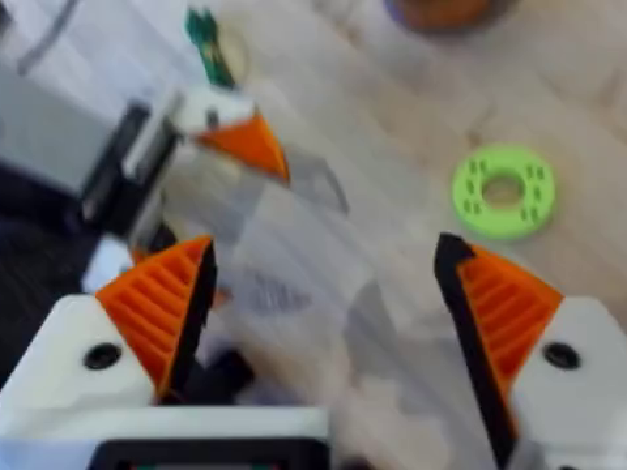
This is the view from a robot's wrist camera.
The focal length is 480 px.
A straight line from the surface at 400,402 to the surface at 456,435 would be 57 mm long.
Taking depth into account, the surface at 562,48 and the surface at 588,269 are 207 mm apart.
The Euclidean distance from the surface at 450,325 to the surface at 370,448 measures 141 mm.
From where the picture was taken, the surface at 562,48 is about 442 mm away.
